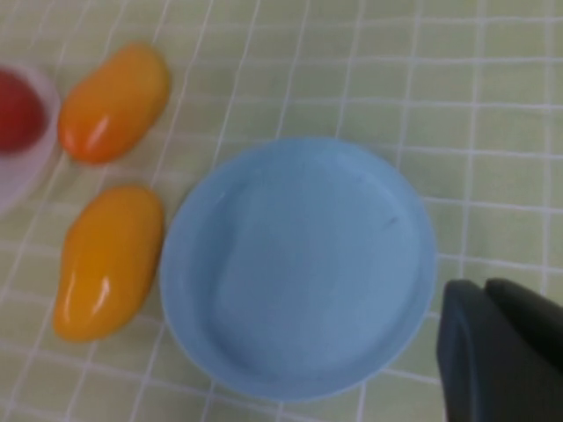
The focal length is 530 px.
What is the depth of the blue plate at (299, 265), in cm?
36.6
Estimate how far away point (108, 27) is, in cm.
55.0
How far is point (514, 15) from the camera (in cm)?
42.4
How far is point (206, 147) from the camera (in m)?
0.454
